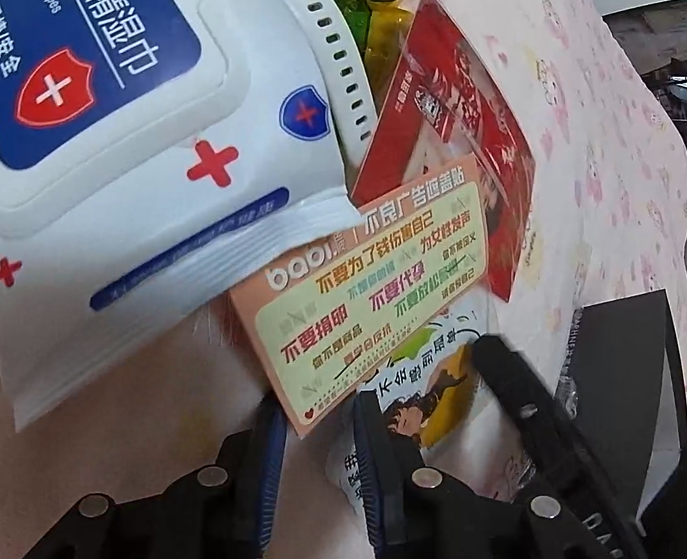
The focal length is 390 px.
**Question:** Is pixel (230, 432) or is pixel (599, 372) the farther one from the camera?
**Answer:** Pixel (599, 372)

**Question:** Is pixel (429, 105) located more distant from the camera compared to pixel (343, 40)?
**Answer:** Yes

**Question:** From this vantage point, how far off is pixel (394, 331)?
**Answer:** Around 13.1 centimeters

**Question:** Say how far pixel (230, 432) is from pixel (338, 17).
**Answer:** Around 12.0 centimeters

**Question:** How far away does pixel (338, 17) sit from the point where this was shot?
**Answer:** Around 9.1 centimeters

